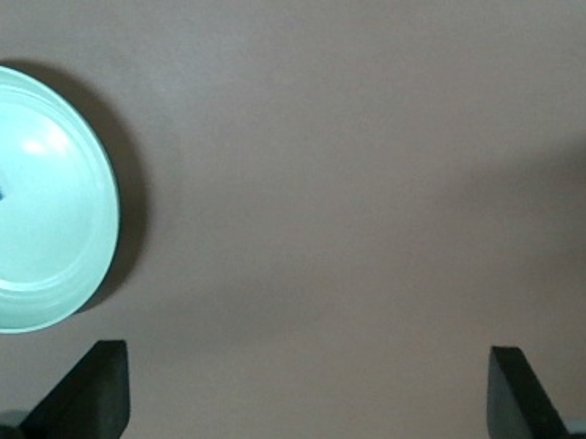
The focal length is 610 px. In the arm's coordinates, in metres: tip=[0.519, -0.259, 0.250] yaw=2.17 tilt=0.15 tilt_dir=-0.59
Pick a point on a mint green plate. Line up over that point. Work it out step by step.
Mint green plate: pixel (5, 263)
Spot straight below the gripper: (384, 182)
Error right in the picture: about -0.290 m
Error up in the picture: about -0.065 m
Picture right, in the arm's axes = (cos(yaw), sin(yaw)) = (cos(2.17), sin(2.17)) = (-0.564, 0.826)
Picture up, in the arm's axes = (-sin(yaw), cos(yaw)) = (-0.826, -0.564)
Move = error right * picture right + error up * picture up = -0.290 * (-0.564, 0.826) + (-0.065) * (-0.826, -0.564) = (0.217, -0.203) m
Target = tip + move = (0.519, -0.259) + (0.217, -0.203) = (0.736, -0.462) m
Distance to move = sqrt(0.217^2 + (-0.203)^2) = 0.297 m
Lined up before moving (within 0.02 m)? 0.297 >= 0.02, so no
